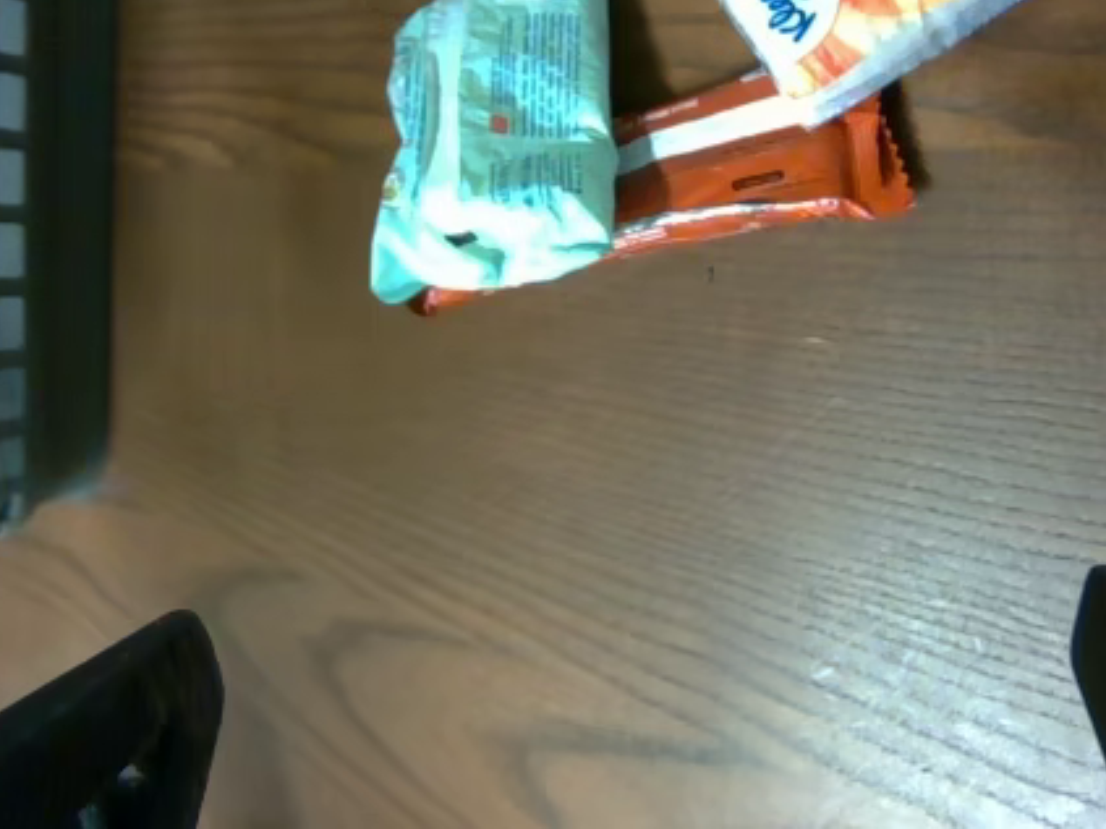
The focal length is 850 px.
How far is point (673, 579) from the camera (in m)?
0.27
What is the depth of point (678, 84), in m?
0.26
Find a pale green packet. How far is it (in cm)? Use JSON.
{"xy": [492, 223], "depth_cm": 22.8}
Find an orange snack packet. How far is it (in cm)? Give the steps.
Pixel: (730, 173)
Edges: (736, 83), (758, 227)
Span in pixels = √((758 - 736)² + (227 - 83)²) = 146 px
Physical span ≈ 4.1 cm
Depth = focal length · physical span / span in pixels = 850 · 4.1 / 146 = 23.9 cm
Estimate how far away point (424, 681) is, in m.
0.34
